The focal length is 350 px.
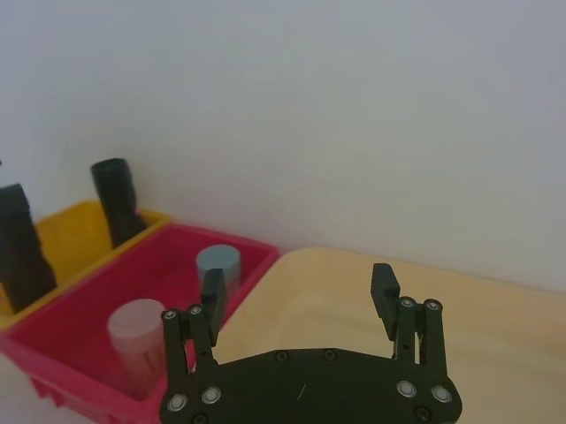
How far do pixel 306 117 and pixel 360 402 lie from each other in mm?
313

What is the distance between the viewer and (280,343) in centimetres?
39.5

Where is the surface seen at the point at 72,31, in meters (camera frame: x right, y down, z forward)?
(-0.272, -0.232, 0.440)

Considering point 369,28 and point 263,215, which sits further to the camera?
point 263,215

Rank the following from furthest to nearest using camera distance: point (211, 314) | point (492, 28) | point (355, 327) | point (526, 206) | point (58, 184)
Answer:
point (58, 184) > point (355, 327) > point (526, 206) > point (492, 28) > point (211, 314)

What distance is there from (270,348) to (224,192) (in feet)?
0.68

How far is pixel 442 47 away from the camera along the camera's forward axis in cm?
28.8

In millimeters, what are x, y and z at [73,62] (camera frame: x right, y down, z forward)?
(-284, -202, 463)

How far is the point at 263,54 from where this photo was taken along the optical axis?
14.10 inches

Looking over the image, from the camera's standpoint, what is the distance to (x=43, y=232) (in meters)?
0.51

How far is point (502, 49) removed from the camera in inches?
10.84

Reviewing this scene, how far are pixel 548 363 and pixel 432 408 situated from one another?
0.33m

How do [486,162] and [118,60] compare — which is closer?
[486,162]

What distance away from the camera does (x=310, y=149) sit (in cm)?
38.4

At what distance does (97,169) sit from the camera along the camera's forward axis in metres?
0.43

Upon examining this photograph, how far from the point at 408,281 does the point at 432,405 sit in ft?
0.97

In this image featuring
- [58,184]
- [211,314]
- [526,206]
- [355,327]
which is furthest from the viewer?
[58,184]

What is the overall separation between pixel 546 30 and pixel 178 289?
18.49 inches

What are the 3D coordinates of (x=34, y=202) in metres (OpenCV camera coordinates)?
(-0.466, -0.018, 0.639)

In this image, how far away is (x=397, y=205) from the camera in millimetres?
370

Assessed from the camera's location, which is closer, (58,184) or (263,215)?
(263,215)

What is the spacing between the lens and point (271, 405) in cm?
9.8

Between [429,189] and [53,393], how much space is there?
401 mm
